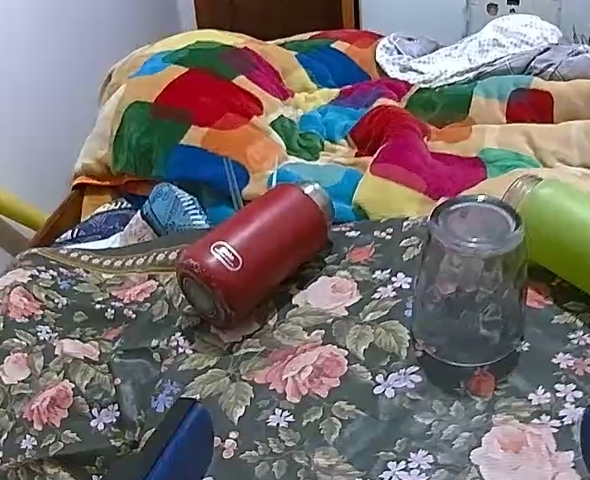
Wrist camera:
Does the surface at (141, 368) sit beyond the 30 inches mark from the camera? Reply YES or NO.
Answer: NO
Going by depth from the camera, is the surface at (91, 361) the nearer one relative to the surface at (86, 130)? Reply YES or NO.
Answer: YES
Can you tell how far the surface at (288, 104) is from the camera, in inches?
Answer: 34.9
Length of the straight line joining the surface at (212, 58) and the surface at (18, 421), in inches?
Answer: 27.2
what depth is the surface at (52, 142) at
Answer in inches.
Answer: 62.8
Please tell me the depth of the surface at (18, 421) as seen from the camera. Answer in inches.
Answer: 13.3
